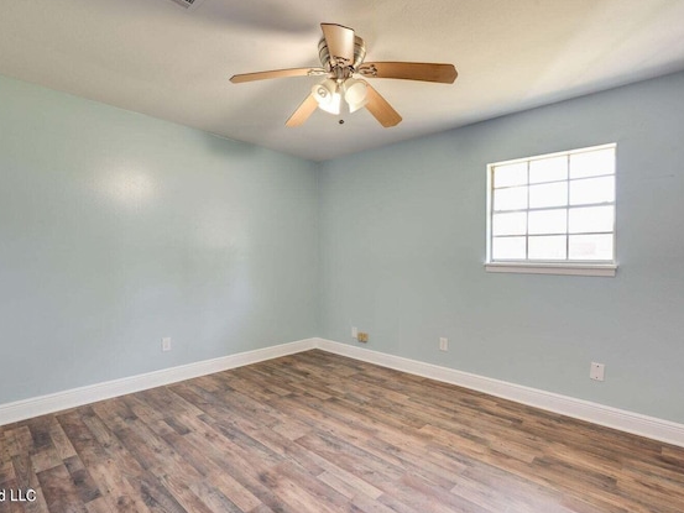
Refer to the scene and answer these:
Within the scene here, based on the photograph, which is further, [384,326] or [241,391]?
[384,326]

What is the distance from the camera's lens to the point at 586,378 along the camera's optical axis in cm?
264

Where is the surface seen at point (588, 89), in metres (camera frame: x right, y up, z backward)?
(1.78, 1.21, -2.55)

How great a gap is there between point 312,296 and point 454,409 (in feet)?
7.47

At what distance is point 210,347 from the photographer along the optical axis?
3.44m

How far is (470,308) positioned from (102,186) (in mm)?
3427

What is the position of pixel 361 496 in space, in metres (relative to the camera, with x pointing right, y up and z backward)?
(0.09, -1.22, -1.73)

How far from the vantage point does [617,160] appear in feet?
8.33

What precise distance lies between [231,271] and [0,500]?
2.36 m

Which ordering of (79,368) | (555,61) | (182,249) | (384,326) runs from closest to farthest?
(555,61) < (79,368) < (182,249) < (384,326)

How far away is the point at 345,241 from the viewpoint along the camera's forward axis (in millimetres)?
4247

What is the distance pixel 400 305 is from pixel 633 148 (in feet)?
7.49

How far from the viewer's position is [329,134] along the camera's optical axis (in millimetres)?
3453

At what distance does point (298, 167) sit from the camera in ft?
14.2

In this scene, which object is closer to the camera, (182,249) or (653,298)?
(653,298)

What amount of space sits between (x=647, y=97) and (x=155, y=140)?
386cm

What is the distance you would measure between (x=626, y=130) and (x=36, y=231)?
4.36 meters

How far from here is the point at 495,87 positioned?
2.50 metres

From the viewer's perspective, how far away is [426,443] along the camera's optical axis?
88.4 inches

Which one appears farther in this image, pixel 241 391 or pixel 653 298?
pixel 241 391

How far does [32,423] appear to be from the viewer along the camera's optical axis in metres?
2.27

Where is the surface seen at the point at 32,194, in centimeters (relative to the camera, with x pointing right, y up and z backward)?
(-231, 46, -237)

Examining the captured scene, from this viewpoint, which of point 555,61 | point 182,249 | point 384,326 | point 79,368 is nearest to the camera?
point 555,61
